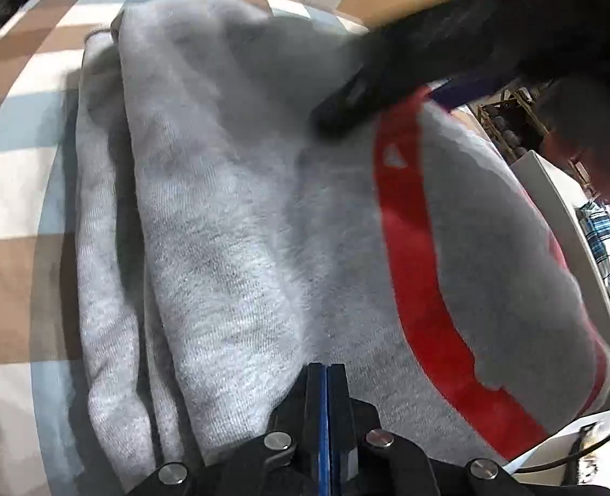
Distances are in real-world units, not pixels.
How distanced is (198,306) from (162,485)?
0.06m

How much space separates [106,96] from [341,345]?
0.644ft

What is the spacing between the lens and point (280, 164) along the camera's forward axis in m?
0.15

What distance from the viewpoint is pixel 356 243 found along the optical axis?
0.14m

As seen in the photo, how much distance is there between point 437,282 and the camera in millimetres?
130

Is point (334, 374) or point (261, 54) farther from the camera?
point (261, 54)

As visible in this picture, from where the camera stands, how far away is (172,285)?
10.7 cm

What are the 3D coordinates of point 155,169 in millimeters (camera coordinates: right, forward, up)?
(-61, 124, 33)

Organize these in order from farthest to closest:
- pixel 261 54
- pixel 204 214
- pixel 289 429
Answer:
pixel 261 54 → pixel 204 214 → pixel 289 429

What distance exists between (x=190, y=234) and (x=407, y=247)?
0.09m

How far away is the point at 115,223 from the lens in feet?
0.44

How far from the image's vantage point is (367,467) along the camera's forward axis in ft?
0.21

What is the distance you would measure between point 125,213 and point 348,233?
0.331 ft

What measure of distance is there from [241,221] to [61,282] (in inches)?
3.78

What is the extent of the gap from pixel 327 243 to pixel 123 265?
0.288ft

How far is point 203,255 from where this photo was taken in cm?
11.3

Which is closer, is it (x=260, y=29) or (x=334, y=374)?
(x=334, y=374)

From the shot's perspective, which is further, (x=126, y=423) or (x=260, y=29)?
(x=260, y=29)

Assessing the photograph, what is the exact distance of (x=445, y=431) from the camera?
111mm

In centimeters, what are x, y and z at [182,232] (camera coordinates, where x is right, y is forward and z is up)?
(-4.4, 11.5, 0.7)

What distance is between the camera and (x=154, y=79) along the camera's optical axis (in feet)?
0.47

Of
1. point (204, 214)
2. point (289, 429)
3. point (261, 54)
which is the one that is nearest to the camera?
point (289, 429)

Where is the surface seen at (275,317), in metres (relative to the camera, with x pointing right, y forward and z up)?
(-0.010, 0.114, -0.024)
